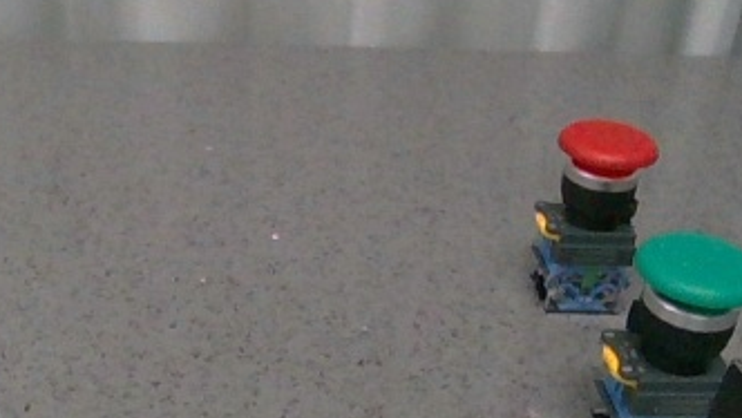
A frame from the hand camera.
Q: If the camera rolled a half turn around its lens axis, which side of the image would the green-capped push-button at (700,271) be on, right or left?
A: Left.
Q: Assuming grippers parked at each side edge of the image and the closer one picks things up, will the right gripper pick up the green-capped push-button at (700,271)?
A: Yes.
